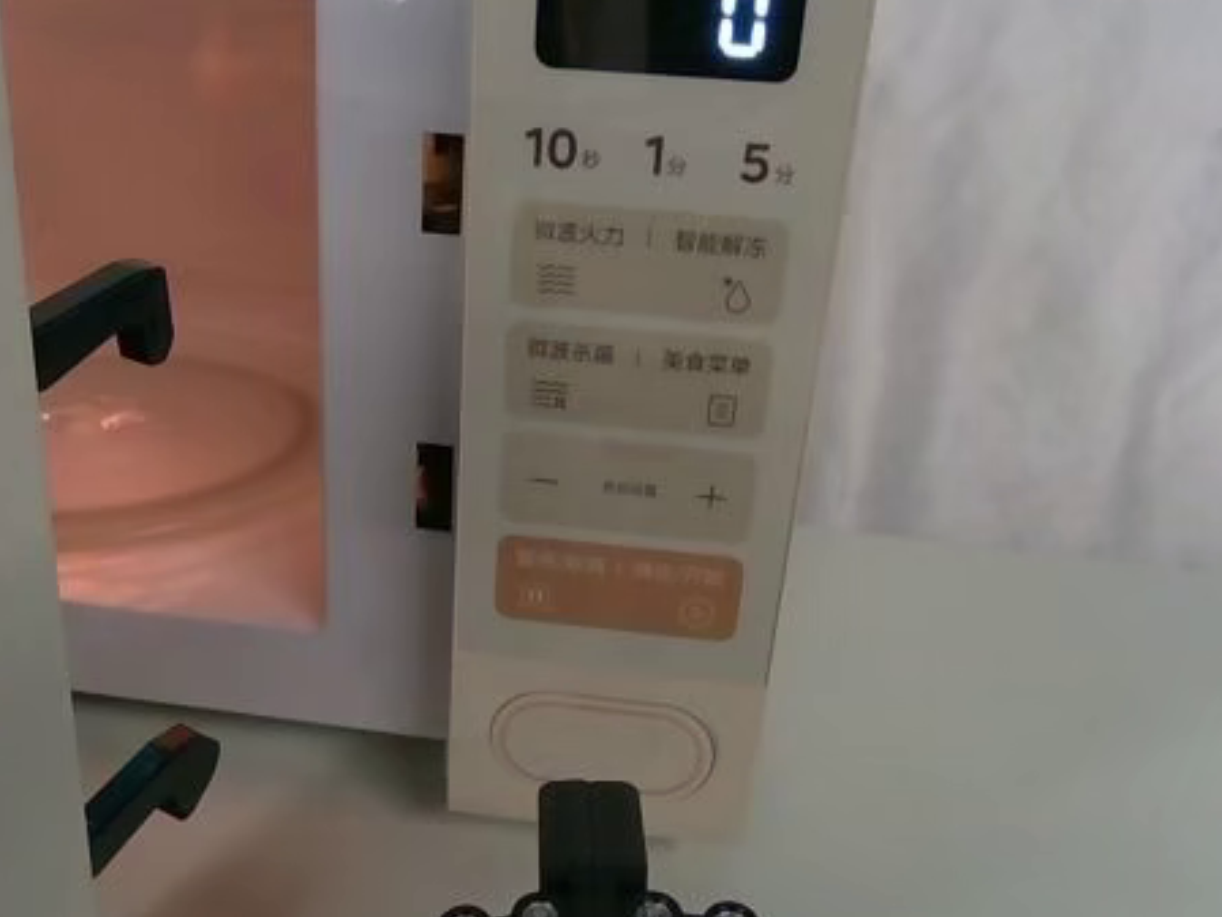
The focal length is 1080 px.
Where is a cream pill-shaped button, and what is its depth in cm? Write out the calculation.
Location: (551, 733)
Endpoints: (490, 729), (714, 758)
Size in the image = √((714 − 490)² + (758 − 729)²) = 226 px
Real size ≈ 5.8 cm
Depth = focal length × real size / size in the image = 1080 × 5.8 / 226 = 27.7 cm
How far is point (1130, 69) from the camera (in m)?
0.472
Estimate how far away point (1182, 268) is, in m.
0.498
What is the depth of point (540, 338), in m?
0.237
